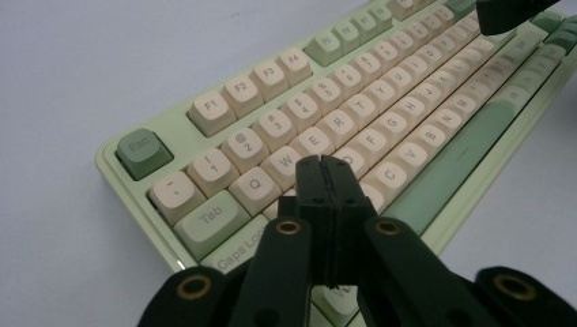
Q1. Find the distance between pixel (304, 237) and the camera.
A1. 2.5 in.

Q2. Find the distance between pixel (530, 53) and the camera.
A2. 8.4 in.

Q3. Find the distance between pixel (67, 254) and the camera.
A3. 5.4 in.

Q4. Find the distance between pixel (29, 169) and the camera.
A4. 6.2 in.

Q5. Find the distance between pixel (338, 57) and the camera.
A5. 7.3 in.

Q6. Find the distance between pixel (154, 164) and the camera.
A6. 5.1 in.

